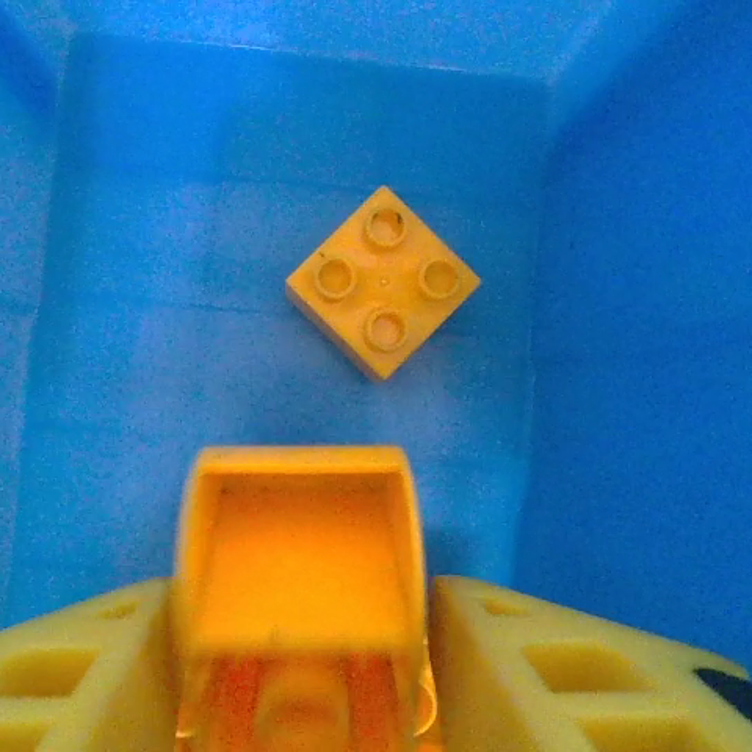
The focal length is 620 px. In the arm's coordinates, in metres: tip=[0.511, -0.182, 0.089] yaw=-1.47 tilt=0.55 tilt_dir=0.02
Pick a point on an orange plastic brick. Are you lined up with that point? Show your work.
Orange plastic brick: pixel (298, 566)
Spot straight below the gripper: (306, 610)
Offset right in the picture ~ -0.001 m
Offset up in the picture ~ 0.008 m
Picture right, in the arm's axes = (cos(yaw), sin(yaw)) = (cos(-1.47), sin(-1.47)) = (0.101, -0.995)
Picture up, in the arm's axes = (-sin(yaw), cos(yaw)) = (0.995, 0.101)
Move = offset right * picture right + offset up * picture up = -0.001 * (0.101, -0.995) + 0.008 * (0.995, 0.101) = (0.008, 0.002) m
Target = tip + move = (0.511, -0.182) + (0.008, 0.002) = (0.519, -0.180) m
Length of the move = sqrt(0.008**2 + 0.002**2) = 0.008 m
Lined up (within 0.02 m)? 0.008 < 0.02, so yes
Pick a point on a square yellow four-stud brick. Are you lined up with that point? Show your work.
Square yellow four-stud brick: pixel (384, 282)
Spot straight below the gripper: (306, 610)
Offset right in the picture ~ 0.021 m
Offset up in the picture ~ 0.061 m
Picture right, in the arm's axes = (cos(yaw), sin(yaw)) = (cos(-1.47), sin(-1.47)) = (0.101, -0.995)
Picture up, in the arm's axes = (-sin(yaw), cos(yaw)) = (0.995, 0.101)
Move = offset right * picture right + offset up * picture up = 0.021 * (0.101, -0.995) + 0.061 * (0.995, 0.101) = (0.063, -0.015) m
Target = tip + move = (0.511, -0.182) + (0.063, -0.015) = (0.574, -0.197) m
Length of the move = sqrt(0.063**2 + (-0.015)**2) = 0.065 m
Lined up (within 0.02 m)? 0.065 >= 0.02, so no
